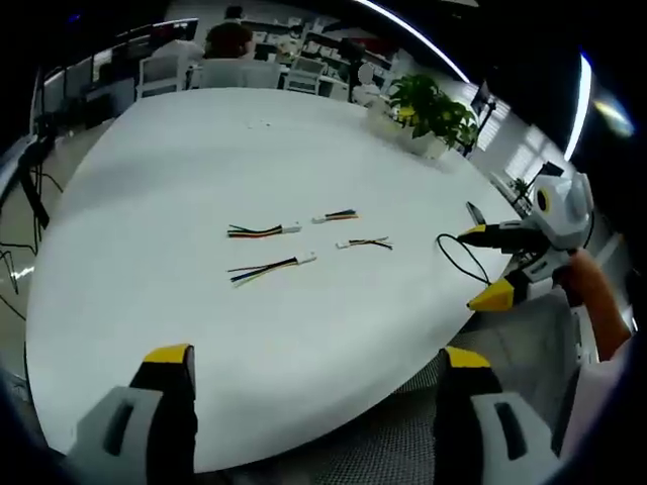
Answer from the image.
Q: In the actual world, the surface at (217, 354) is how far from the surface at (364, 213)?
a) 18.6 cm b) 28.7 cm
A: b
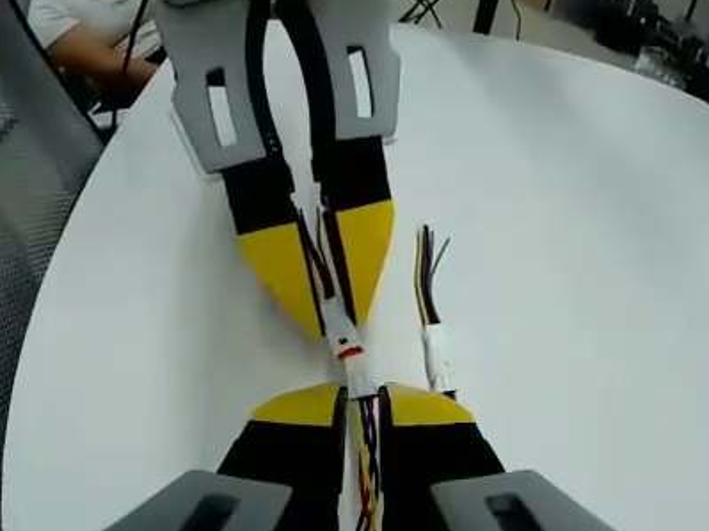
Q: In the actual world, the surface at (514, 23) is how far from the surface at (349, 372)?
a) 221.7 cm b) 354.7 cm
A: b
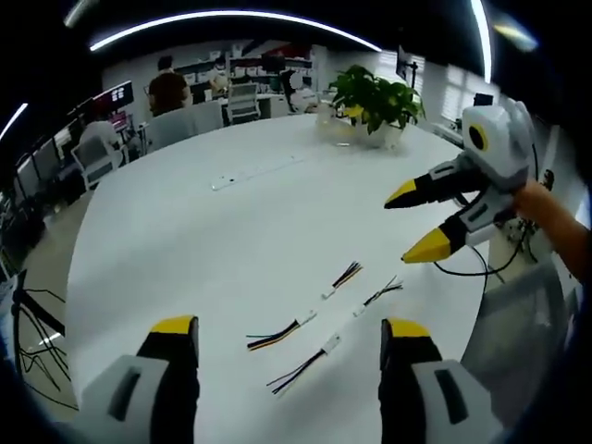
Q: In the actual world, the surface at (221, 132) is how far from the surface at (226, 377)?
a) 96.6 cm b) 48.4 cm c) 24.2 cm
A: a
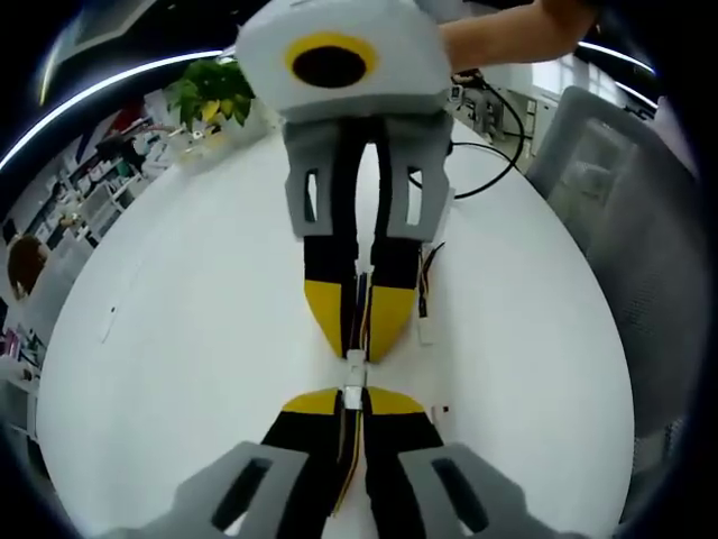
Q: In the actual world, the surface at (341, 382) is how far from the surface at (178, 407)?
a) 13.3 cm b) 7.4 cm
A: a
